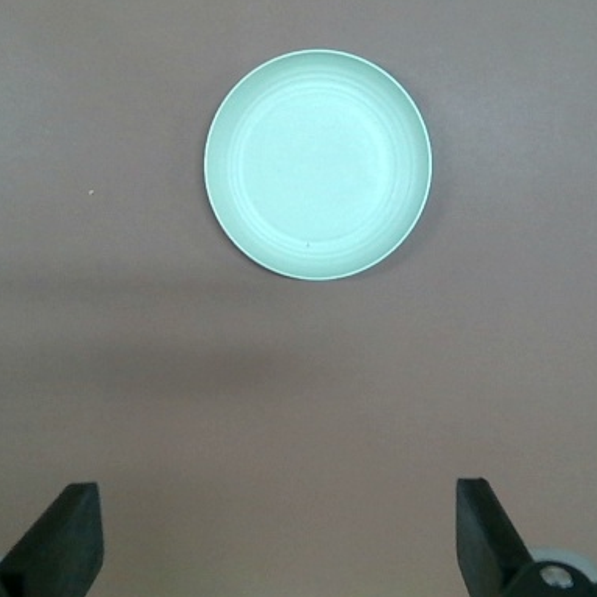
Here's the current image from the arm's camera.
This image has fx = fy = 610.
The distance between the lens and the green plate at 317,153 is 61.3 centimeters.
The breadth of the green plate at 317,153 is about 22.6 centimeters.
